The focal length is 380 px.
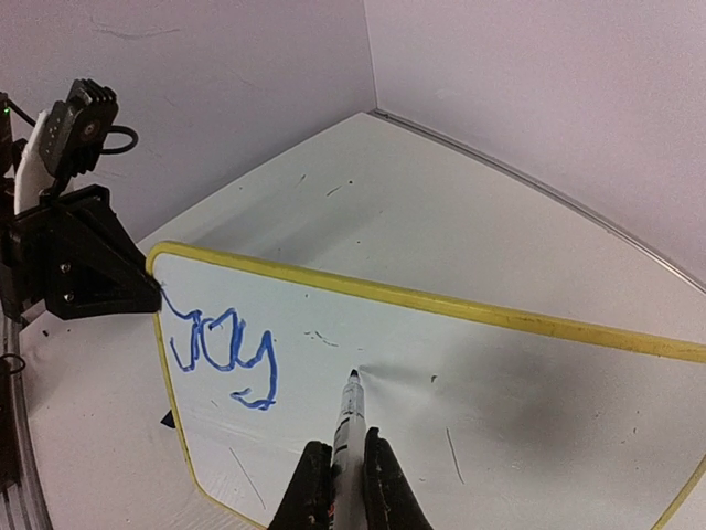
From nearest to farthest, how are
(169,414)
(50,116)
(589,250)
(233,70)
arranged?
(50,116)
(169,414)
(589,250)
(233,70)

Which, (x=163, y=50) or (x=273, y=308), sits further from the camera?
(x=163, y=50)

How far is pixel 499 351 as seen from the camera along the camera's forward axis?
5.08 inches

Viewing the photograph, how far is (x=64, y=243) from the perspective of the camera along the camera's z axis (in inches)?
7.01

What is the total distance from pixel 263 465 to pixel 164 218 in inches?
18.35

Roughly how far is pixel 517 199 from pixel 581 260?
0.12 meters

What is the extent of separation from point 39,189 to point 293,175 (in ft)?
1.35

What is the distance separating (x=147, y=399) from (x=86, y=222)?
22.4cm

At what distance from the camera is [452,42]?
18.75 inches

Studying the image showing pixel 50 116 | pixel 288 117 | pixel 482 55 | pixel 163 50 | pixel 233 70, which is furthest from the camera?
pixel 288 117

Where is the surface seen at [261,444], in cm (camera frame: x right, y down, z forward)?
(-4.7, 10.2, 20.0)

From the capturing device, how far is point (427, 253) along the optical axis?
0.42m

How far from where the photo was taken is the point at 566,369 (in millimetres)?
120

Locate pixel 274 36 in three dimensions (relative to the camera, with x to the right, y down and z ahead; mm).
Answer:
(-107, -351, 506)

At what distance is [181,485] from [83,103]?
0.31 metres

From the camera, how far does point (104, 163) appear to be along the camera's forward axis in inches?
17.66

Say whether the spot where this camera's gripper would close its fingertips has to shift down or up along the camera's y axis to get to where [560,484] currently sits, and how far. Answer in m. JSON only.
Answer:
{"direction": "down", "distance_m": 0.045}

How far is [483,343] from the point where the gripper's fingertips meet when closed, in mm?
65

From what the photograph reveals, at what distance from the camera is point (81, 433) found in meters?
0.32

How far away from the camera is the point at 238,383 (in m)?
0.19

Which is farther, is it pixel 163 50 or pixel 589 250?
pixel 163 50

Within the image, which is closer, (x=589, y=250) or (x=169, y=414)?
(x=169, y=414)

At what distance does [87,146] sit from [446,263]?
13.98 inches

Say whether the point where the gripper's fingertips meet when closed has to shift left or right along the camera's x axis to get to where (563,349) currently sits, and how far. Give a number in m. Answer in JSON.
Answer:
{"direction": "right", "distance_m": 0.076}

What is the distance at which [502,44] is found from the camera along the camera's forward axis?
1.361ft

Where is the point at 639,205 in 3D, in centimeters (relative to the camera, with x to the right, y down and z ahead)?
(37.7, -7.7, 38.1)

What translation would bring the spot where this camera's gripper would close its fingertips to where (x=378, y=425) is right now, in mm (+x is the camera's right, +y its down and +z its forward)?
(14, 20, 67)
